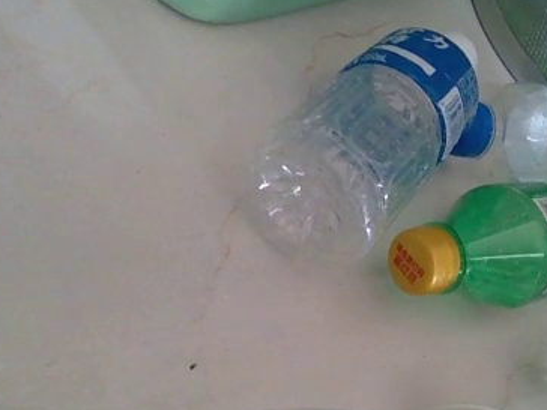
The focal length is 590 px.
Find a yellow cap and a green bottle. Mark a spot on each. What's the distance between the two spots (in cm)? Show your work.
Yellow cap: pixel (423, 253), depth ~ 24.8 cm
Green bottle: pixel (516, 244), depth ~ 26.3 cm
Offset across the image ~ 4.4 cm
Depth offset = 26.3 - 24.8 = 1.5 cm
Total distance = sqrt(offset across the image**2 + depth offset**2) = sqrt(4.4**2 + 1.5**2) = 4.6 cm
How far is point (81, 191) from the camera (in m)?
0.219
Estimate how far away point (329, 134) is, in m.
0.218
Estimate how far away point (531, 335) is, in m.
0.328
